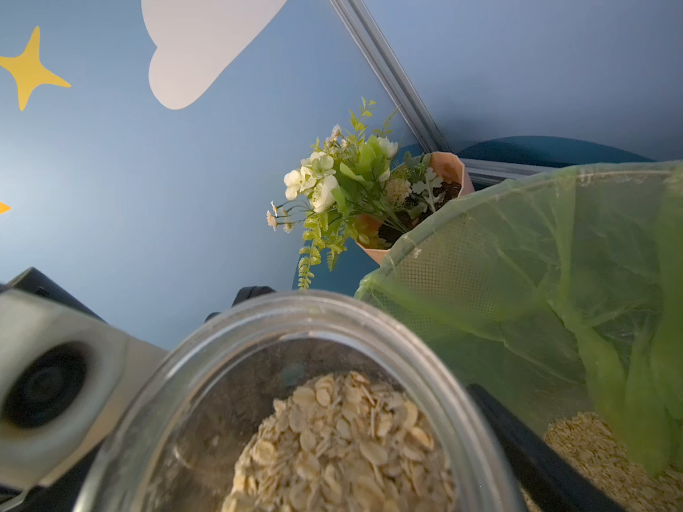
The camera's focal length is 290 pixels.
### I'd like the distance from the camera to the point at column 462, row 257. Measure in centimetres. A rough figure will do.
26

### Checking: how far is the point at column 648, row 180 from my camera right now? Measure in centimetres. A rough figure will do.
19

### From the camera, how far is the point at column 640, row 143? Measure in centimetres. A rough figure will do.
39

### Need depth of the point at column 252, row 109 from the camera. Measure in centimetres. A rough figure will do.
50

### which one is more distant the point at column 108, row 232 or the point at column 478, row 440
point at column 108, row 232

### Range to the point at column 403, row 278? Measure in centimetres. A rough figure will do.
26

